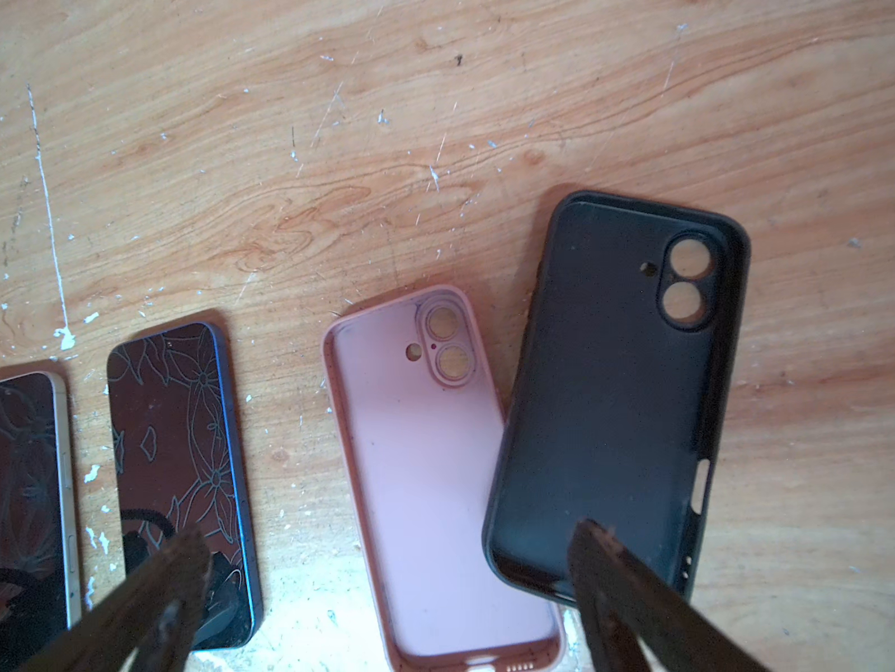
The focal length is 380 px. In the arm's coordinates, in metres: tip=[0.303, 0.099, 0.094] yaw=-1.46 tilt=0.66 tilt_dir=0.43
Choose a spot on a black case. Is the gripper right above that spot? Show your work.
Black case: at (617, 372)
Spot straight below the gripper: (434, 476)
Gap right in the image ≈ 0.077 m
Gap up in the image ≈ 0.044 m
Image right, in the arm's axes = (cos(yaw), sin(yaw)) = (cos(-1.46), sin(-1.46)) = (0.111, -0.994)
Image up, in the arm's axes = (-sin(yaw), cos(yaw)) = (0.994, 0.111)
Move = gap right × image right + gap up × image up = 0.077 × (0.111, -0.994) + 0.044 × (0.994, 0.111) = (0.052, -0.072) m
New position = tip + move = (0.303, 0.099) + (0.052, -0.072) = (0.355, 0.027) m
Length of the move = √(0.052² + (-0.072)²) = 0.089 m
Lined up (within 0.02 m)? 0.089 ≥ 0.02, so no
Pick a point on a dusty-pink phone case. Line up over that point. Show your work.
Dusty-pink phone case: at (437, 483)
Spot straight below the gripper: (434, 476)
Gap right in the image ≈ 0.001 m
Gap up in the image ≈ -0.003 m
Image right, in the arm's axes = (cos(yaw), sin(yaw)) = (cos(-1.46), sin(-1.46)) = (0.111, -0.994)
Image up, in the arm's axes = (-sin(yaw), cos(yaw)) = (0.994, 0.111)
Move = gap right × image right + gap up × image up = 0.001 × (0.111, -0.994) + (-0.003) × (0.994, 0.111) = (-0.003, -0.001) m
New position = tip + move = (0.303, 0.099) + (-0.003, -0.001) = (0.300, 0.098) m
Length of the move = √((-0.003)² + (-0.001)²) = 0.003 m
Lined up already (within 0.02 m)? 0.003 < 0.02, so yes
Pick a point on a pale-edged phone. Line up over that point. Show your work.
Pale-edged phone: at (5, 489)
Spot straight below the gripper: (434, 476)
Gap right in the image ≈ -0.251 m
Gap up in the image ≈ -0.018 m
Image right, in the arm's axes = (cos(yaw), sin(yaw)) = (cos(-1.46), sin(-1.46)) = (0.111, -0.994)
Image up, in the arm's axes = (-sin(yaw), cos(yaw)) = (0.994, 0.111)
Move = gap right × image right + gap up × image up = -0.251 × (0.111, -0.994) + (-0.018) × (0.994, 0.111) = (-0.046, 0.247) m
New position = tip + move = (0.303, 0.099) + (-0.046, 0.247) = (0.257, 0.346) m
Length of the move = √((-0.046)² + 0.247²) = 0.251 m
Lined up already (within 0.02 m)? 0.251 ≥ 0.02, so no
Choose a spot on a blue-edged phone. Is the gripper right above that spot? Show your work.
Blue-edged phone: at (180, 454)
Spot straight below the gripper: (434, 476)
Gap right in the image ≈ -0.131 m
Gap up in the image ≈ 0.005 m
Image right, in the arm's axes = (cos(yaw), sin(yaw)) = (cos(-1.46), sin(-1.46)) = (0.111, -0.994)
Image up, in the arm's axes = (-sin(yaw), cos(yaw)) = (0.994, 0.111)
Move = gap right × image right + gap up × image up = -0.131 × (0.111, -0.994) + 0.005 × (0.994, 0.111) = (-0.010, 0.131) m
New position = tip + move = (0.303, 0.099) + (-0.010, 0.131) = (0.293, 0.230) m
Length of the move = √((-0.010)² + 0.131²) = 0.131 m
Lined up (within 0.02 m)? 0.131 ≥ 0.02, so no
